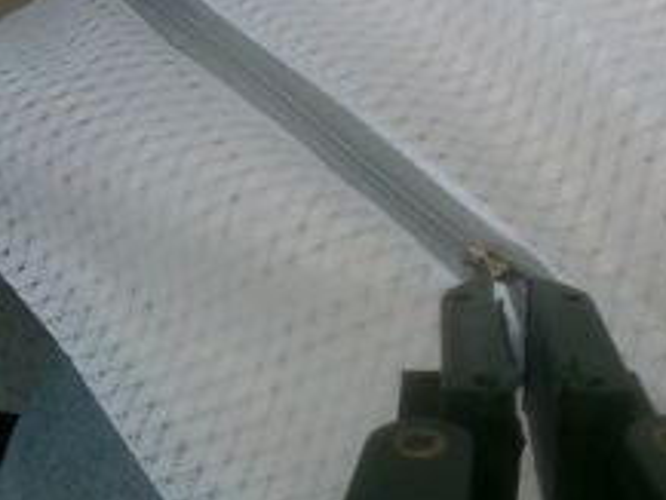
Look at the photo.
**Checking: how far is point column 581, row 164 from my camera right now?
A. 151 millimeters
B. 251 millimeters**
A

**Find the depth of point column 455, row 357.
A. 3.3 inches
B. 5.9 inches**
A

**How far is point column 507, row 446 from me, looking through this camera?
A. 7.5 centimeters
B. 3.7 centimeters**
A

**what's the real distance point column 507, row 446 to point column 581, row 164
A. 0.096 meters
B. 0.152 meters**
A

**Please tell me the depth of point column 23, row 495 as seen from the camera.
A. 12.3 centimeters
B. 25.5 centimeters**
B

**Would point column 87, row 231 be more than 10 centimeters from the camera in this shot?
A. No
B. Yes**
B

